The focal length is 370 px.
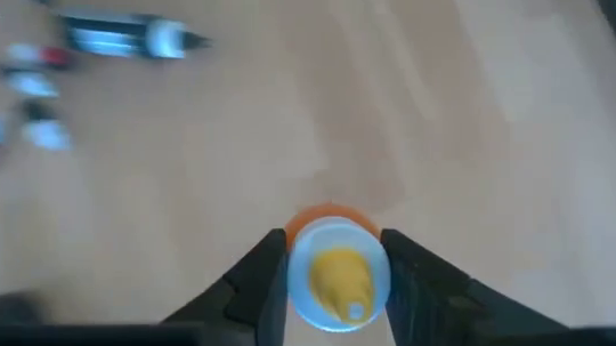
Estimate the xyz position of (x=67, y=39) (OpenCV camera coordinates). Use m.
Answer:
(-0.196, -0.109, 0.294)

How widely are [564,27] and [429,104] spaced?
11.8cm

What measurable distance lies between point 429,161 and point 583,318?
15.8cm

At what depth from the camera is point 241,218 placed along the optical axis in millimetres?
286

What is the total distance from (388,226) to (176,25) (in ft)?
0.744

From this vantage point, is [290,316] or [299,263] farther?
[290,316]

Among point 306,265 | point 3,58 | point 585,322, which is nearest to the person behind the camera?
point 306,265

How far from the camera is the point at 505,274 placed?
276 millimetres

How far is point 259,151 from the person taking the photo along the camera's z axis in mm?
291

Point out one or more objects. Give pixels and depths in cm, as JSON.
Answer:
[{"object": "orange bottle", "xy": [338, 276], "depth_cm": 8.3}]

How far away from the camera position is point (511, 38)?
292 millimetres

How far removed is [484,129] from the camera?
0.287 m

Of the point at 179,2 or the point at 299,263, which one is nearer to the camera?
the point at 299,263

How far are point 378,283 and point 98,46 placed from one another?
0.989ft

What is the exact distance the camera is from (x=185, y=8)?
11.99 inches

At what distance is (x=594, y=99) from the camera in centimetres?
28.6

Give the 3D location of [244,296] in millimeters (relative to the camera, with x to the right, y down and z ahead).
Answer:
(-11, 22, 64)

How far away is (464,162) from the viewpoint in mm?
285
